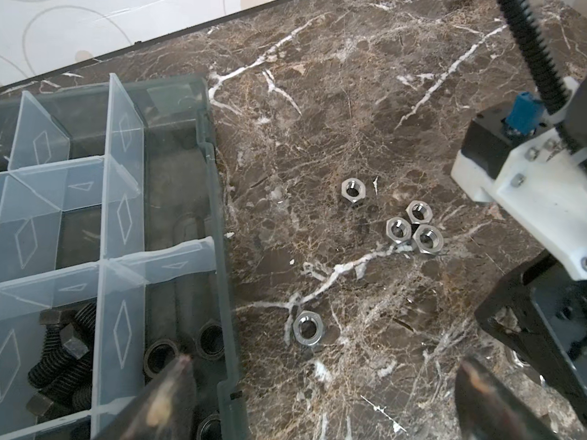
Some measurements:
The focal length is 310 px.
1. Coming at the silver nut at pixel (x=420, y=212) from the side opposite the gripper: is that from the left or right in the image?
right
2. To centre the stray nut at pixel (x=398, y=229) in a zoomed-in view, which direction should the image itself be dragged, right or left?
left
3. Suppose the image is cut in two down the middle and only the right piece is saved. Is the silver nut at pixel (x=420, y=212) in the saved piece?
yes
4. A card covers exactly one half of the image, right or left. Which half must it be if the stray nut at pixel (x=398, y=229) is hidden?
right
